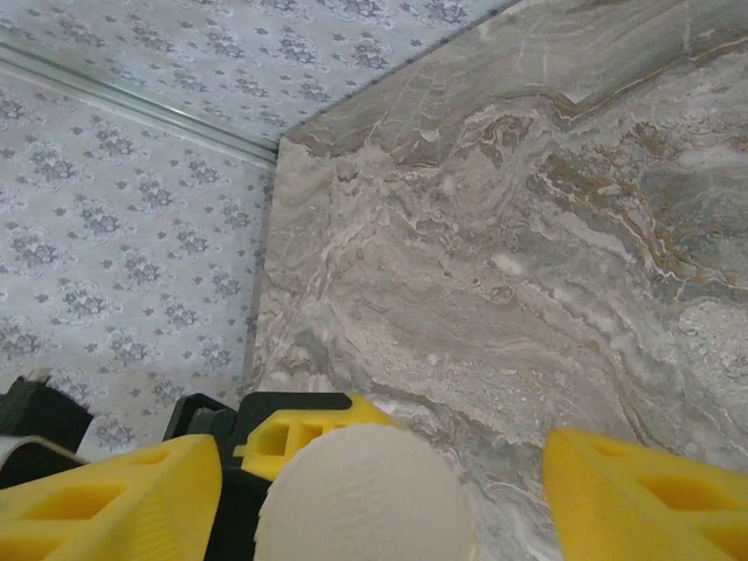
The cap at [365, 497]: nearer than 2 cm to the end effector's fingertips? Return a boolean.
true
